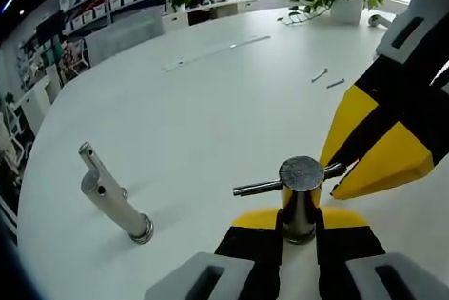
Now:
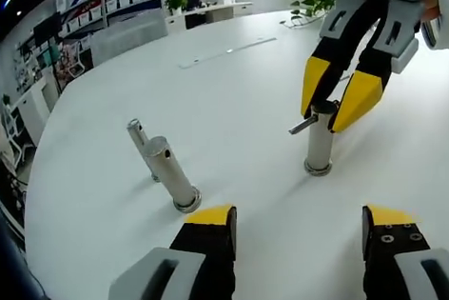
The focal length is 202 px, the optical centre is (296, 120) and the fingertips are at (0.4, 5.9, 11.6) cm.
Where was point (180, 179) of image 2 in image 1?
[124, 212]
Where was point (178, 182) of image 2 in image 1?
[123, 214]
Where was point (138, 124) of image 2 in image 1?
[88, 148]
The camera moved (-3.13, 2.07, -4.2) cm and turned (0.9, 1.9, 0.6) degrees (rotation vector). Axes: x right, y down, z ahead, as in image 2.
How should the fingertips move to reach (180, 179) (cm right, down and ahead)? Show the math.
Match in image 1: (124, 212)
Lens distortion: too large to triangulate
Estimated depth ~ 12.2 cm
Right of the camera ~ -8.2 cm
Down from the camera ~ 4.2 cm
Offset = (right, down, depth) - fingertips = (-8.2, 4.2, 12.2) - (0.4, 5.9, 11.6) = (-8.6, -1.7, 0.6) cm
Is that point where the fingertips would close? no
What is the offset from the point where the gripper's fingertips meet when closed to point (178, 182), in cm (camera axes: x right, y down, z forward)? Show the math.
Match in image 1: (123, 214)
Lens distortion: too large to triangulate
Estimated depth ~ 12.0 cm
Right of the camera ~ -8.3 cm
Down from the camera ~ 4.3 cm
Offset = (right, down, depth) - fingertips = (-8.3, 4.3, 12.0) - (0.4, 5.9, 11.6) = (-8.7, -1.6, 0.4) cm
Is that point where the fingertips would close? no
